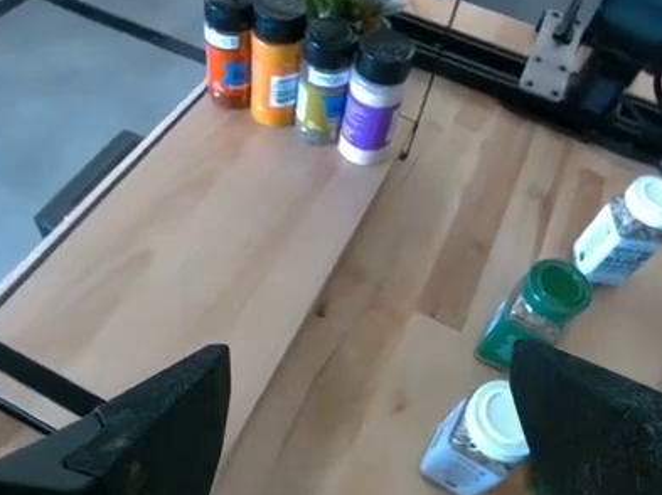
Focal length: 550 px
From the fingertips, the distance to the dark-lidded jar at 332,32 comes to 38.7 centimeters.
